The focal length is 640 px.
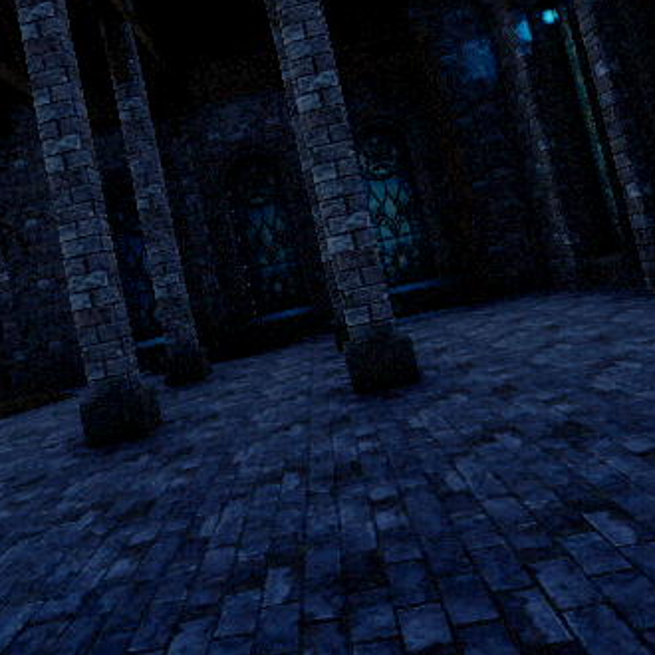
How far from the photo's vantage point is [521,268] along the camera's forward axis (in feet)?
48.6

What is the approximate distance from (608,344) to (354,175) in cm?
320

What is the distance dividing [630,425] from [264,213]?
1161 cm

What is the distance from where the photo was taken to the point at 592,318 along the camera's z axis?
30.0 feet

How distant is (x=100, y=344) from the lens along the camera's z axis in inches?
278

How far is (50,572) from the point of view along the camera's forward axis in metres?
3.74

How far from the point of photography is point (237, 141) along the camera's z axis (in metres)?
14.4

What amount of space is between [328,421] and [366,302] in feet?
5.06

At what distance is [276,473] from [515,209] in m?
11.5

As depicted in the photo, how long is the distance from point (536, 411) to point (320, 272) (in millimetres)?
9944

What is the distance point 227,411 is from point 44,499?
104 inches

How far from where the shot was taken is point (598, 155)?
12.0 meters

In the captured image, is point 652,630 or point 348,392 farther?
point 348,392

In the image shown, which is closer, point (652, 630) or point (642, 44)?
point (652, 630)

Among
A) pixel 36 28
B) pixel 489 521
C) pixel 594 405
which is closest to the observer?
pixel 489 521

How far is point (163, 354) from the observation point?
14.8 metres

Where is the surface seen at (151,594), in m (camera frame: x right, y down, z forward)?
(-0.89, 1.28, 3.24)

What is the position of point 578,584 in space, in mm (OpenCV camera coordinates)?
(923, 940, 2698)

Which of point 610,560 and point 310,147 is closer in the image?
point 610,560

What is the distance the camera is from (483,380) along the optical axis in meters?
6.63

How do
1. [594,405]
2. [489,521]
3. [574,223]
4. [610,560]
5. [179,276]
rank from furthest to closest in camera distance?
[574,223] > [179,276] > [594,405] > [489,521] > [610,560]

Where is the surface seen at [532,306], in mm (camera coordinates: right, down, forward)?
(3563, -486, 11890)

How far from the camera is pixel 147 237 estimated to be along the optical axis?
10.9 m
